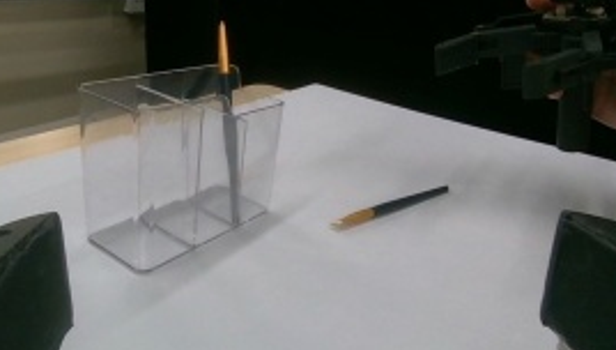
From the camera, how far is the spot at pixel [127, 28]? [inches] Don't use digits. Answer: Seventy-one inches.
From the camera, how far is the spot at pixel [541, 123]? [inches] Don't use digits. Answer: Forty-nine inches.
From the camera, how far is the spot at pixel [348, 194]? [inches] Don't use digits. Answer: Seventeen inches.
